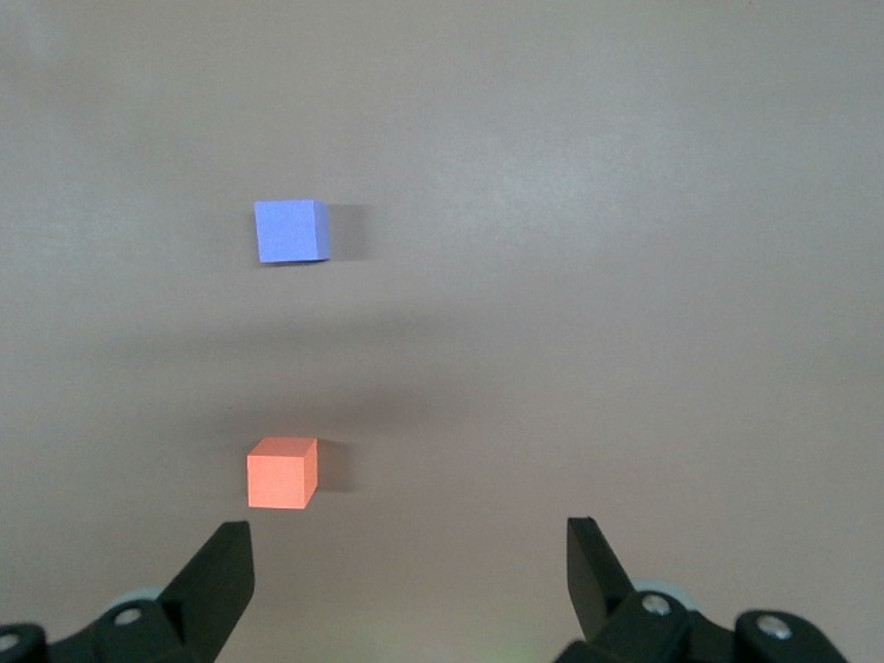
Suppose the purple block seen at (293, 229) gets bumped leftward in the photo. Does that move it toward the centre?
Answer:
No
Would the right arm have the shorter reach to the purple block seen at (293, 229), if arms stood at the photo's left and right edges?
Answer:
No
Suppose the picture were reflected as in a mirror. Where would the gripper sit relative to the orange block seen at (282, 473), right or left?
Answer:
Left
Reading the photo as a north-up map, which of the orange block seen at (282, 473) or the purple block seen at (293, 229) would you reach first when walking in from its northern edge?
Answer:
The purple block
